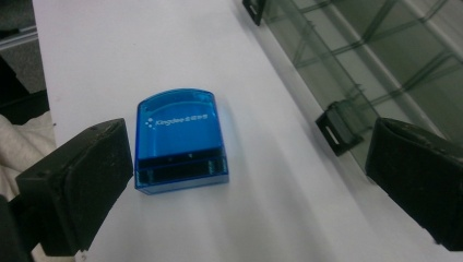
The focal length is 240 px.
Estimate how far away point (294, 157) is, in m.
0.149
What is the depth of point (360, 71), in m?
0.173
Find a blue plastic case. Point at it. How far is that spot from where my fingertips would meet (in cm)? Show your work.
Where the fingertips would meet: pixel (249, 144), depth: about 11.2 cm
Blue plastic case: pixel (180, 142), depth: about 13.4 cm
Forward = object depth - fingertip depth = 13.4 - 11.2 = 2.2 cm
Right of the fingertips: about -3.7 cm
Down from the fingertips: about 0.0 cm
Straight-line distance = sqrt(forward^2 + right^2 + down^2) = sqrt(2.2^2 + (-3.7)^2 + 0.0^2) = 4.3 cm
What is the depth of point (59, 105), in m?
0.165
